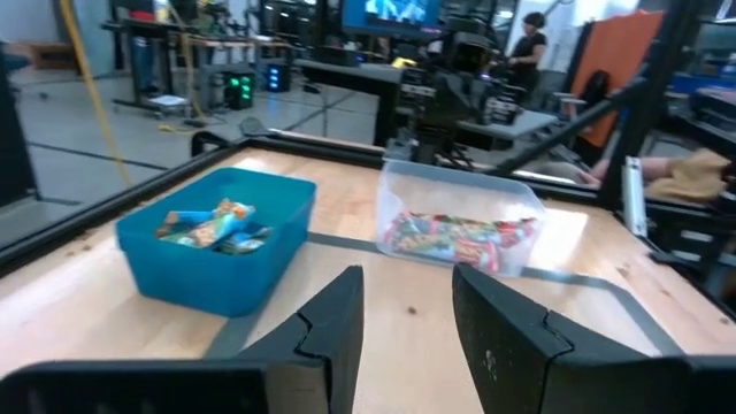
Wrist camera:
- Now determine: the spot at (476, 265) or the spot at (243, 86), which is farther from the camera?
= spot at (243, 86)
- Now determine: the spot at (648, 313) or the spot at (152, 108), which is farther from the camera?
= spot at (152, 108)
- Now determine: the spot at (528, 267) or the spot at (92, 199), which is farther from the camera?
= spot at (92, 199)
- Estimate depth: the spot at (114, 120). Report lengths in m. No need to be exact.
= 3.5
